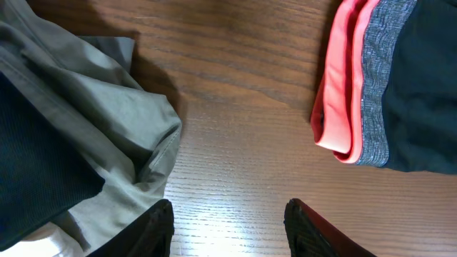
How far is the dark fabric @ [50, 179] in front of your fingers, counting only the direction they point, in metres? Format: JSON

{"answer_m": 0.023}

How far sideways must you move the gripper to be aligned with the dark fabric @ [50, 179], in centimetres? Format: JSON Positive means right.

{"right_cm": -9.1}

